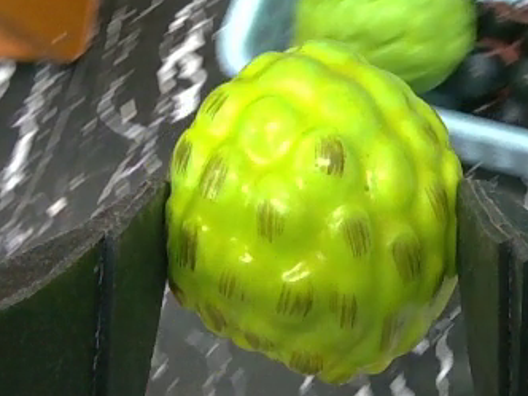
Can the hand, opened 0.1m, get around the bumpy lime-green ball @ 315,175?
yes
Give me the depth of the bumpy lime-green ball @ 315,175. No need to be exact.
roughly 5in
